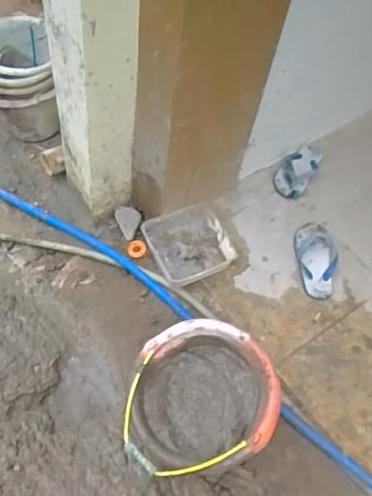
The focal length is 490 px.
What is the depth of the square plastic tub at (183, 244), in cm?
135.4
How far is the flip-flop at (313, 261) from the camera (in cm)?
134.4
